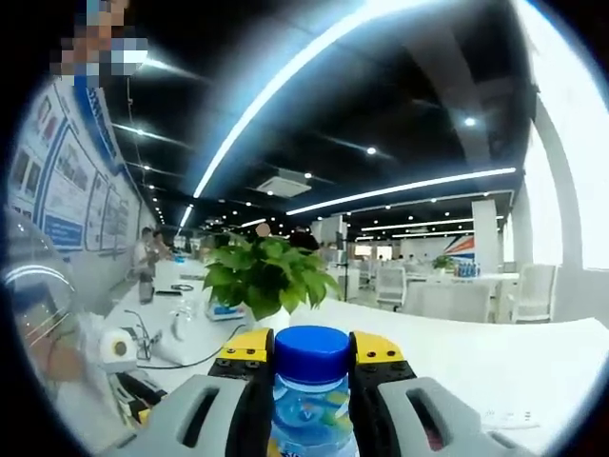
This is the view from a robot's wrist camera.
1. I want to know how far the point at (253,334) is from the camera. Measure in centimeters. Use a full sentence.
The z-distance from the camera to the point at (253,334) is 9.3 centimeters.
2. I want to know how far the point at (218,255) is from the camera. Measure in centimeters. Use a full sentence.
The z-distance from the camera to the point at (218,255) is 47.6 centimeters.
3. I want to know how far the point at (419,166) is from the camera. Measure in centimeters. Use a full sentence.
The z-distance from the camera to the point at (419,166) is 307.1 centimeters.
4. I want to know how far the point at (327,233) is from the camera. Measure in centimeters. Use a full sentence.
The z-distance from the camera to the point at (327,233) is 492.7 centimeters.
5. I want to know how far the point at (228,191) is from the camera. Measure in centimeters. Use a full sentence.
The z-distance from the camera to the point at (228,191) is 448.6 centimeters.
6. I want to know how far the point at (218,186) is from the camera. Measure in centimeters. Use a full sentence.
The z-distance from the camera to the point at (218,186) is 422.4 centimeters.
